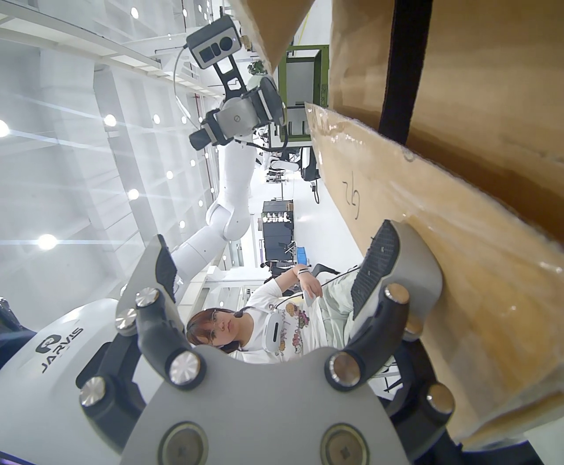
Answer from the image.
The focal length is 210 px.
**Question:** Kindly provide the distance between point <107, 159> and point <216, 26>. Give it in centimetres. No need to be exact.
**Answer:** 556

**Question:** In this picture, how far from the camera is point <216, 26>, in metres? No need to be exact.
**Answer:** 0.25

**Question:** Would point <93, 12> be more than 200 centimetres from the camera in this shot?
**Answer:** yep

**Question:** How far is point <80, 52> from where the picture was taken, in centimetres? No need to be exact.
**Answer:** 376

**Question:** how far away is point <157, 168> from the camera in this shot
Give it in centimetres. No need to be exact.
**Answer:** 549

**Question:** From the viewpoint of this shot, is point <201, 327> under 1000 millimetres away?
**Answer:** yep

